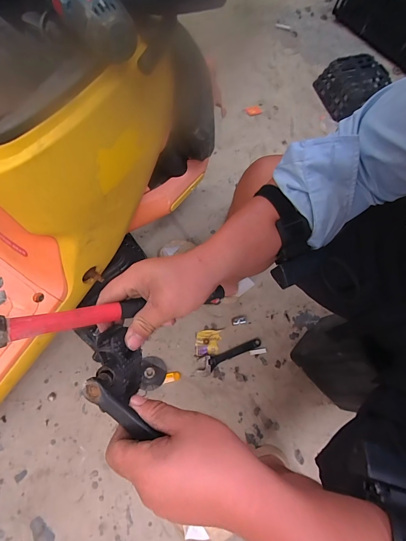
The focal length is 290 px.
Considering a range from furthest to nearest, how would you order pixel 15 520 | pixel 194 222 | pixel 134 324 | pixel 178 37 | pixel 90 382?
pixel 194 222
pixel 15 520
pixel 178 37
pixel 134 324
pixel 90 382

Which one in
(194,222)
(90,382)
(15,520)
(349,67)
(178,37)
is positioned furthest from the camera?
(349,67)

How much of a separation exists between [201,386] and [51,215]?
59.3cm

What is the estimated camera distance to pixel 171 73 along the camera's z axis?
0.43m

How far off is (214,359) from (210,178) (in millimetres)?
699

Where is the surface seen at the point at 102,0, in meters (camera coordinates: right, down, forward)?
(-0.099, -0.266, 0.289)

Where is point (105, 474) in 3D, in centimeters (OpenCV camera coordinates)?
(-23.9, 49.9, 71.7)

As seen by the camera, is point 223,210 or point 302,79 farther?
point 302,79

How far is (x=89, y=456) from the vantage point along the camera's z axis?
2.410 ft

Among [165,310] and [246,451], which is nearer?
[246,451]

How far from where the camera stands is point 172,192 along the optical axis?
730 mm

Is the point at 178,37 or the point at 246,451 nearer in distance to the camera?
the point at 246,451

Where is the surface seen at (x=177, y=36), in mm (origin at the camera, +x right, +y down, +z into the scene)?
(-34, -310, 388)

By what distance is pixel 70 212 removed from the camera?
0.44 m

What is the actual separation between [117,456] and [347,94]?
5.333 feet

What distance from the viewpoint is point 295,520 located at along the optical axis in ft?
0.69

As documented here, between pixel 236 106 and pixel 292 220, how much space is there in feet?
4.20

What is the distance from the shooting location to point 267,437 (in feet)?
2.49

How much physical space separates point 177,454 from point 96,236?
1.351ft

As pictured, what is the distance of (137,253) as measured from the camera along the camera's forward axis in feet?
2.66

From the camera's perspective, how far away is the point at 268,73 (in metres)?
1.59

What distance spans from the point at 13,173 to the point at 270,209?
292mm

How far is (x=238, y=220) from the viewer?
0.34 m
